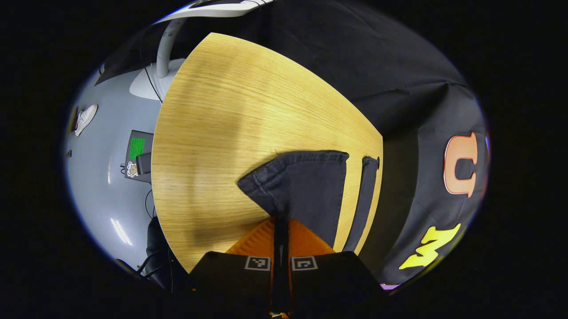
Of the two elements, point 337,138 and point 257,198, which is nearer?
point 257,198

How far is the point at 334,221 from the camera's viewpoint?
238mm

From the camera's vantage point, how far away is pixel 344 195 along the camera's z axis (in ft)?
0.90

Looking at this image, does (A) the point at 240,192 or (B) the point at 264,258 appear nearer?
(B) the point at 264,258

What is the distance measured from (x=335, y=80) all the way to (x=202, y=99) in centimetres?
75.8

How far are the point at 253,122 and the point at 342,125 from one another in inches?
7.61

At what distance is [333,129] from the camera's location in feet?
0.74

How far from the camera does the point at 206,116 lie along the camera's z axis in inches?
3.93

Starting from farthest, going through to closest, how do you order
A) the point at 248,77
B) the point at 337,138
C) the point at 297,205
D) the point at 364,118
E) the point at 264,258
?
the point at 364,118 → the point at 337,138 → the point at 297,205 → the point at 248,77 → the point at 264,258

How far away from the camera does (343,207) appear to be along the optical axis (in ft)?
0.92

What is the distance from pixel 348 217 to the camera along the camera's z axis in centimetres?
31.0

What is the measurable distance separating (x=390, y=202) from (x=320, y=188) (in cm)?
64.9

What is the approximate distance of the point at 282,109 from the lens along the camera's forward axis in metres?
0.15

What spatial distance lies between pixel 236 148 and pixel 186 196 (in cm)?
6.5

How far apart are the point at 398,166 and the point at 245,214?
75.4 cm

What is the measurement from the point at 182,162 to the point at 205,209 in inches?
1.92

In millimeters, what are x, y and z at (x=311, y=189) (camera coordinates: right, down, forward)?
(39, 43, 188)

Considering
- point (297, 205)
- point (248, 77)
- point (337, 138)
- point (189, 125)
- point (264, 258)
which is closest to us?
point (264, 258)

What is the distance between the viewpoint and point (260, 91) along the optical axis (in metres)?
0.13

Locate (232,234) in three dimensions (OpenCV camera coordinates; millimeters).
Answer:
(-50, 82, 119)

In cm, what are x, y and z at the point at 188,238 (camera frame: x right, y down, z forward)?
(-8.6, 7.8, 8.9)

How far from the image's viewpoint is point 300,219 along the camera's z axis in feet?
0.57

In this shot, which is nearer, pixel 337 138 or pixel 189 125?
pixel 189 125
